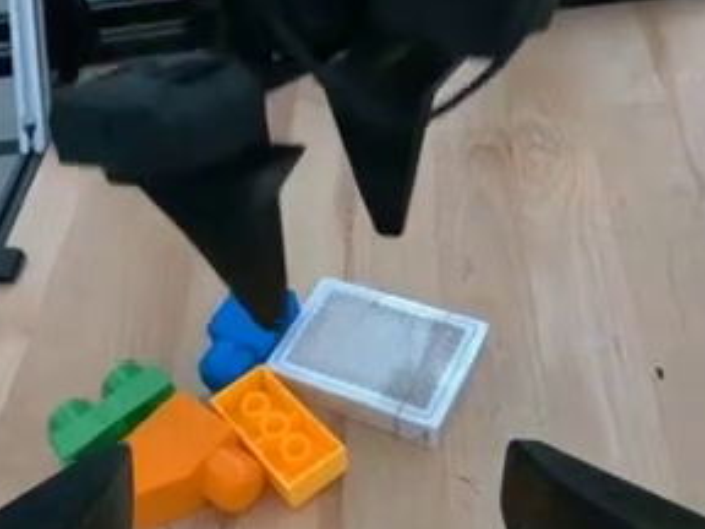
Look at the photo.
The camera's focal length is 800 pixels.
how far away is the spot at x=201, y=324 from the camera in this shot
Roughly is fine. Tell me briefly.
The distance between the lens and the spot at x=201, y=324 is 17 in.
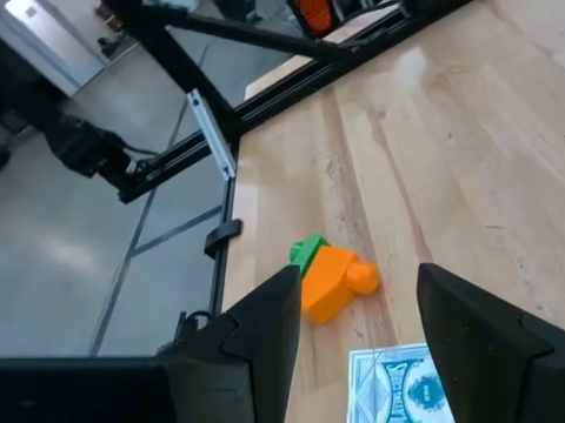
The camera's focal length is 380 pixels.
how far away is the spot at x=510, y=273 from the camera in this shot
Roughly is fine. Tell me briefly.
The distance between the lens and the spot at x=510, y=273 is 10 in.
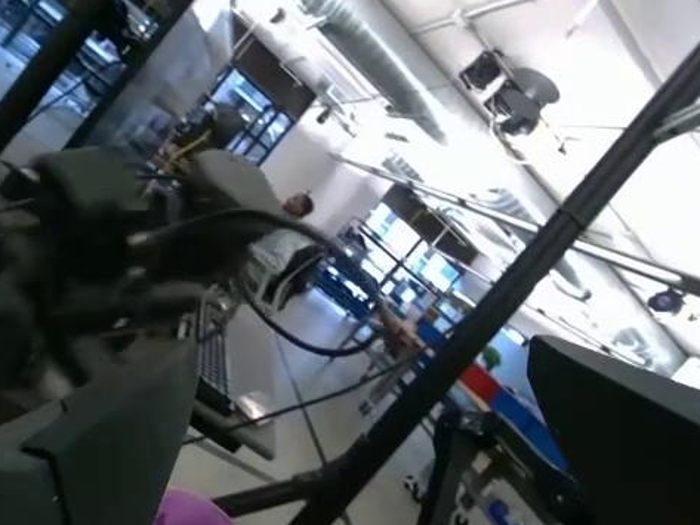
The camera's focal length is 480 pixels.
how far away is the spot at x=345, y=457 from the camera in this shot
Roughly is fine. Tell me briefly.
The distance between the lens and the spot at x=345, y=457 is 24 in.
